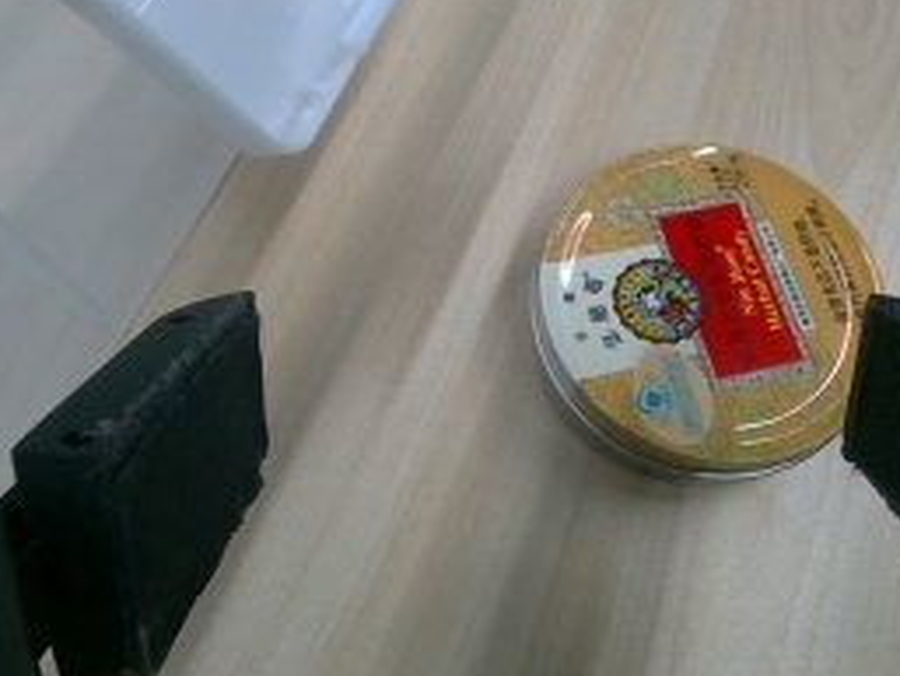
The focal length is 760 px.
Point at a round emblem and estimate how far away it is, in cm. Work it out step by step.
Location: (656, 295)
Endpoints: (625, 270), (690, 334)
Apparent size = sqrt((690 - 625)^2 + (334 - 270)^2) = 91 px
Actual size ≈ 1.8 cm
Distance from the camera = focal length * actual size / apparent size = 760 * 1.8 / 91 = 15.0 cm
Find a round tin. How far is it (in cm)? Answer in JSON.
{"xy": [705, 271], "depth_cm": 15.2}
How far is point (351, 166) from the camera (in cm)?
18.8
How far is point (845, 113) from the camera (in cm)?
20.0
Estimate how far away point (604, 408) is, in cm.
14.0
